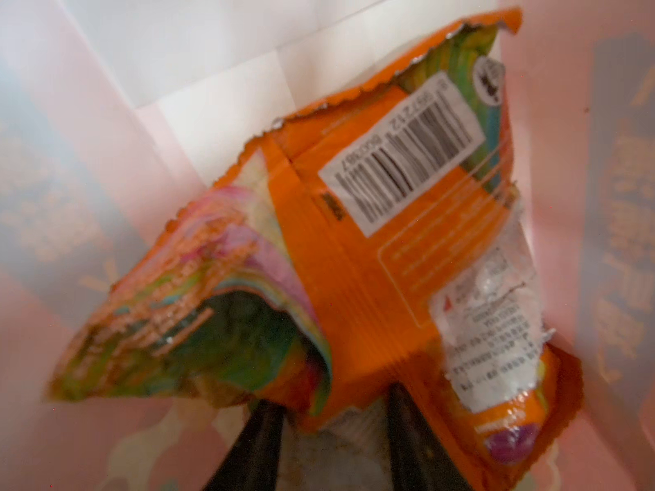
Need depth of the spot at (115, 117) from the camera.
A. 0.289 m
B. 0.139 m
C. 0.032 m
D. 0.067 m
D. 0.067 m
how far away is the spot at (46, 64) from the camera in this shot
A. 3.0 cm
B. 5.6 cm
B. 5.6 cm
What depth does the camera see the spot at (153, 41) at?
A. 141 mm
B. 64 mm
B. 64 mm
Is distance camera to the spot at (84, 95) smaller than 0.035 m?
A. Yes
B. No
B. No
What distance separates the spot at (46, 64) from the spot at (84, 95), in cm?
0.7 cm
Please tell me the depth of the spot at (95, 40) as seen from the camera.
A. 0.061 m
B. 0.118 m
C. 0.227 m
A. 0.061 m
